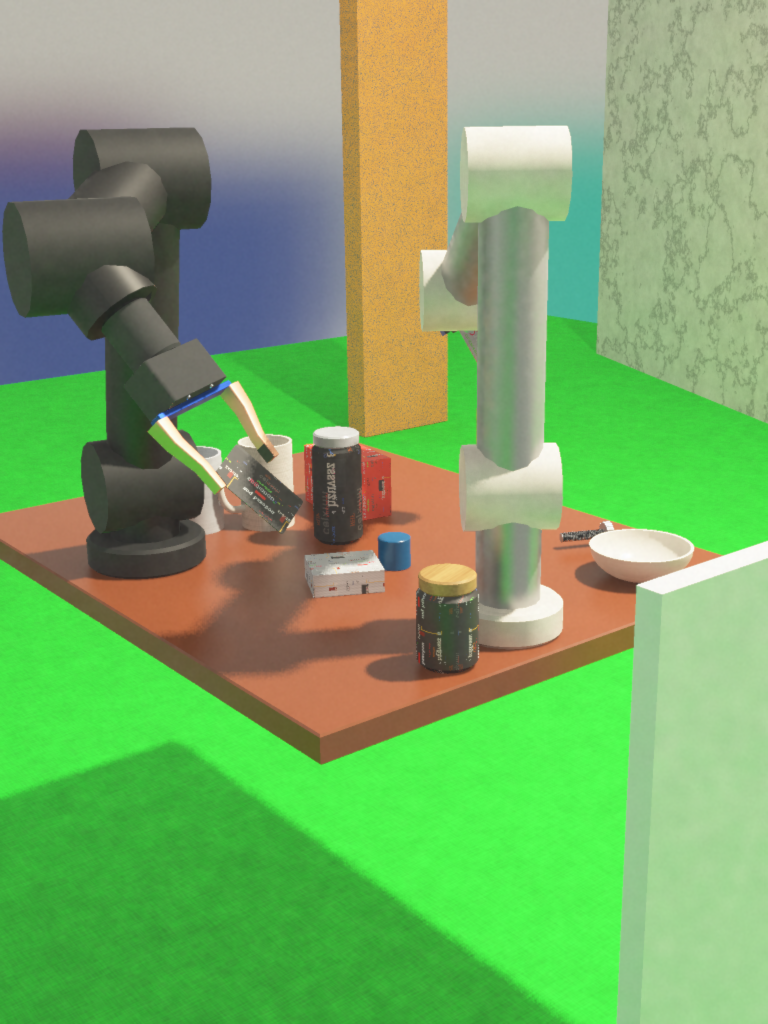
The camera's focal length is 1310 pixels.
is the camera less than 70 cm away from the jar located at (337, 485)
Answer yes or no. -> No
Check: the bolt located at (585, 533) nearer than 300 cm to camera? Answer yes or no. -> Yes
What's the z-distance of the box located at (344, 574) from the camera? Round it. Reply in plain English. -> Seen from the camera, the box located at (344, 574) lies at a depth of 145 cm.
